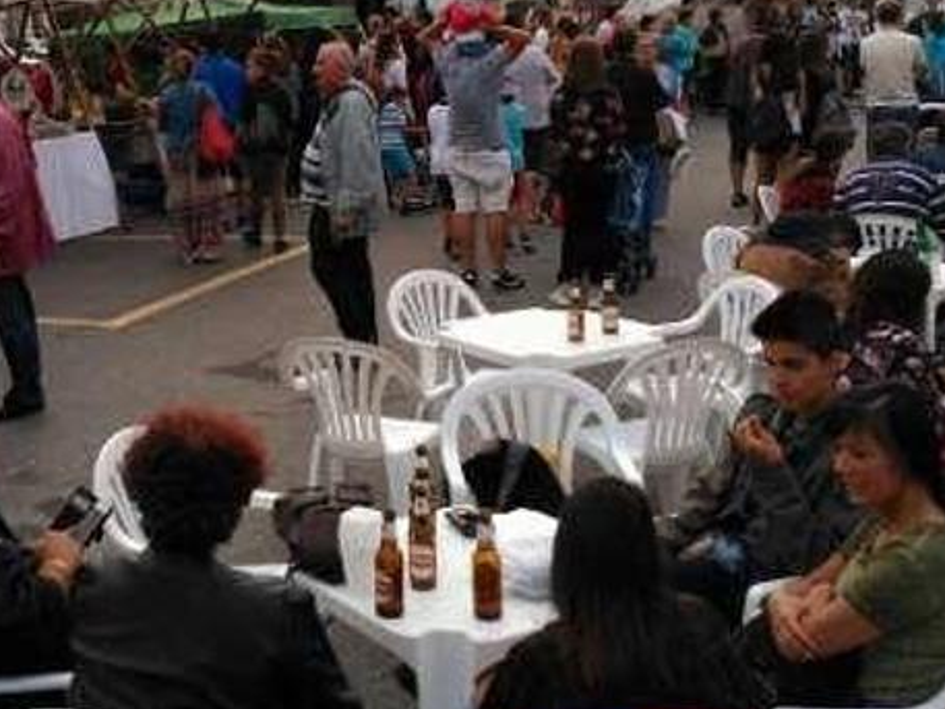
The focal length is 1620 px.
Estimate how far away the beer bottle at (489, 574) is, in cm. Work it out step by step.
Opposite edges: (484, 513), (489, 621)
Physical span ≈ 25.0 cm
Apparent span = sqrt((489 - 484)^2 + (621 - 513)^2) = 108 px
Distance = focal length * physical span / apparent span = 1620 * 25.0 / 108 = 375.0 cm
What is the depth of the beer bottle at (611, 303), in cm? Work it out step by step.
Opposite edges: (610, 278), (610, 335)
Physical span ≈ 23.6 cm
Apparent span = 335 - 278 = 57 px
Distance = focal length * physical span / apparent span = 1620 * 23.6 / 57 = 670.7 cm
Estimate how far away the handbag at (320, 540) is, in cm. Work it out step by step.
Opposite edges: (272, 506), (374, 506)
Physical span ≈ 25.3 cm
Apparent span = 374 - 272 = 102 px
Distance = focal length * physical span / apparent span = 1620 * 25.3 / 102 = 401.8 cm
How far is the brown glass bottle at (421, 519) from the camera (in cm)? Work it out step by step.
Opposite edges: (423, 447), (422, 591)
Physical span ≈ 35.0 cm
Apparent span = sqrt((423 - 422)^2 + (591 - 447)^2) = 144 px
Distance = focal length * physical span / apparent span = 1620 * 35.0 / 144 = 393.8 cm
